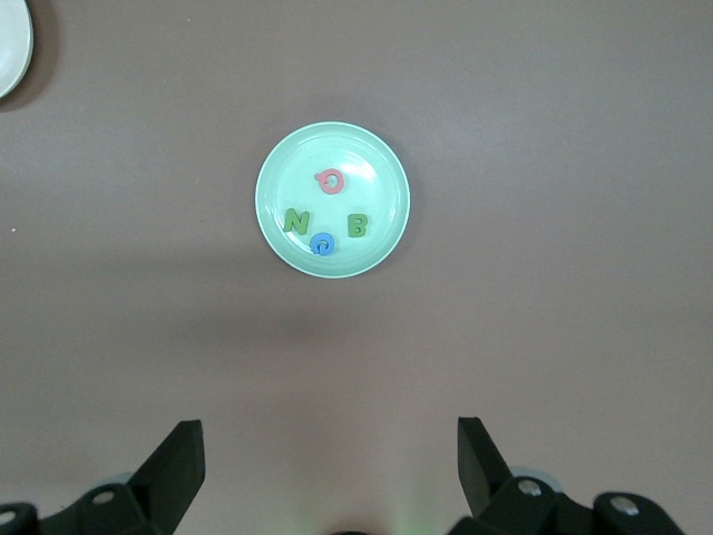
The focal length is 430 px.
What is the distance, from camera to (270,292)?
0.602 metres

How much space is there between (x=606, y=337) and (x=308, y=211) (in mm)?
451

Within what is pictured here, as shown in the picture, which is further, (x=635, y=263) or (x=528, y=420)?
(x=528, y=420)

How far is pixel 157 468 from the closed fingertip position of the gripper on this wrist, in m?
0.065

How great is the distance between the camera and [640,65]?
0.534m

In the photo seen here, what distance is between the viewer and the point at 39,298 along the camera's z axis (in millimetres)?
613

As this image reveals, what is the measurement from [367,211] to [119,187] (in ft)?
1.104

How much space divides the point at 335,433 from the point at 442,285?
10.66 inches

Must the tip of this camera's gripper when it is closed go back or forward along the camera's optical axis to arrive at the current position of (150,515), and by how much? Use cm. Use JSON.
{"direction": "back", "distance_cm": 5.0}

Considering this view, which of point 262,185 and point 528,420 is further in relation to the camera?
point 528,420

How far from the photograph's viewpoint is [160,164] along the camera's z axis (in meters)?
0.573

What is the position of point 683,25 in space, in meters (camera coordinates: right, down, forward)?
(0.397, -0.299, 0.525)

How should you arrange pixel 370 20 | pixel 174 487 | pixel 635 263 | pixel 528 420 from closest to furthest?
pixel 174 487 → pixel 370 20 → pixel 635 263 → pixel 528 420

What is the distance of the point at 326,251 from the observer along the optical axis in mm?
582

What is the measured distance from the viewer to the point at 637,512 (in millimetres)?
92

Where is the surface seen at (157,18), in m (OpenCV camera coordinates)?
(-0.255, -0.317, 0.540)

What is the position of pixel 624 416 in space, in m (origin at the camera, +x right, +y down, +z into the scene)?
(0.387, 0.214, 0.623)

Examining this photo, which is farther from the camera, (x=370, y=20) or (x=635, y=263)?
(x=635, y=263)

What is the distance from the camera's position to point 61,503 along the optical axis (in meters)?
0.677

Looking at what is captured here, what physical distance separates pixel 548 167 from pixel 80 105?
24.39 inches

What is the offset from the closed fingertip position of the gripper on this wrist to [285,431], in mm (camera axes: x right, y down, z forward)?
(-99, 183, 479)

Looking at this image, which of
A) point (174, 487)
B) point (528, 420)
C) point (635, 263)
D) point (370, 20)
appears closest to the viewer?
point (174, 487)

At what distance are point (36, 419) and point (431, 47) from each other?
78.1 centimetres

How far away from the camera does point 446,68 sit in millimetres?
542

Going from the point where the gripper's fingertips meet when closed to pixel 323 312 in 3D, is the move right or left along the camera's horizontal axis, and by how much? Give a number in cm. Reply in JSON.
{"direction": "left", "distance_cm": 3.9}

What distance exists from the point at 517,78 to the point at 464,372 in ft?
1.312

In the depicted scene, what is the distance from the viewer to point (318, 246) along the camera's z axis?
0.581 metres
